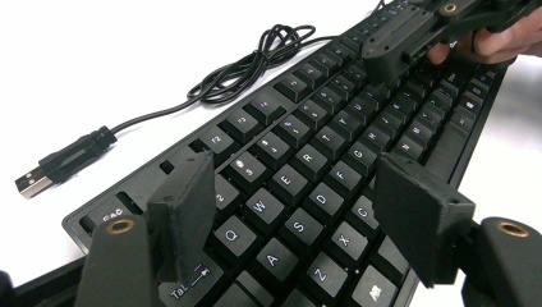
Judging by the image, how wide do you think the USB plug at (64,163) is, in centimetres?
1 centimetre
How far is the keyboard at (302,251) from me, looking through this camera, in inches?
5 inches
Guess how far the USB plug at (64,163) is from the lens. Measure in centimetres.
13 centimetres
